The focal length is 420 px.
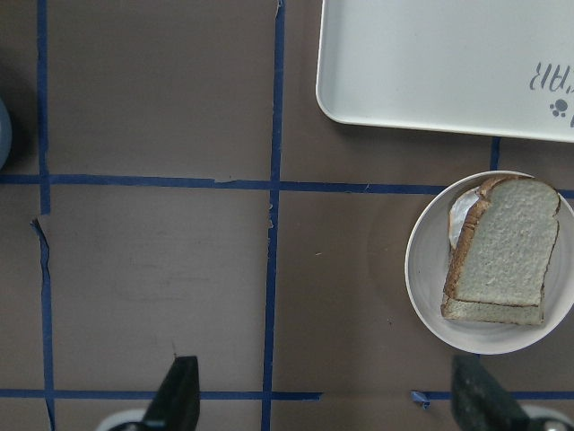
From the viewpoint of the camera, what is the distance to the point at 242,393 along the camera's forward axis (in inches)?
18.46

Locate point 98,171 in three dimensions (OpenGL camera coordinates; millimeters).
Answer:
(-200, 47, -436)

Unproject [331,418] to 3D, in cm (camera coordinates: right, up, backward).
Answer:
(4.8, -23.1, -47.7)

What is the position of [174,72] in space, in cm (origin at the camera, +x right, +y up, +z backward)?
(-11.9, 15.0, -42.9)

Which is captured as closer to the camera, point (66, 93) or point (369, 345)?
point (66, 93)

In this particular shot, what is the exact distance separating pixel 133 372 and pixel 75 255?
14.3cm

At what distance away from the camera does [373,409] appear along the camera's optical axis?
0.479m

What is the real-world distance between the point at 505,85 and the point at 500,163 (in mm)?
83

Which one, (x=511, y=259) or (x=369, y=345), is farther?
(x=369, y=345)

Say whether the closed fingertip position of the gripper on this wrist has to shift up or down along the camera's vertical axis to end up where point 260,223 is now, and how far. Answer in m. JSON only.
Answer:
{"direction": "up", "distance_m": 0.051}

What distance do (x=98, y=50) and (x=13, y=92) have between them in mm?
97

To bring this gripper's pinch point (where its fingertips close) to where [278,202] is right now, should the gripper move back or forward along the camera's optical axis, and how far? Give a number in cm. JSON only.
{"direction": "forward", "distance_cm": 28.8}

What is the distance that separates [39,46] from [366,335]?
0.460 metres

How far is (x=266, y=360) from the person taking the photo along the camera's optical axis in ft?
1.529

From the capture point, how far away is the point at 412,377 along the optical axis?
47.8cm

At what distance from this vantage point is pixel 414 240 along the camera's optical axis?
1.469 feet

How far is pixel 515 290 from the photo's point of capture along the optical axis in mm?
437

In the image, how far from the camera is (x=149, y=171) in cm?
43.8

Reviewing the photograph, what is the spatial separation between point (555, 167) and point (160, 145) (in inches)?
17.03

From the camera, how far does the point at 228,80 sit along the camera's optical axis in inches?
17.03

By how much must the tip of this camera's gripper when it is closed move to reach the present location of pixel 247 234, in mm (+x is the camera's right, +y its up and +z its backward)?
(-57, 38, -290)

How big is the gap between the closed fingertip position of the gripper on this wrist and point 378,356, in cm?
34.0

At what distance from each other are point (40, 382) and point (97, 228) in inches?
7.28

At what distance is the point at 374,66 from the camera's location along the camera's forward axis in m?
0.437
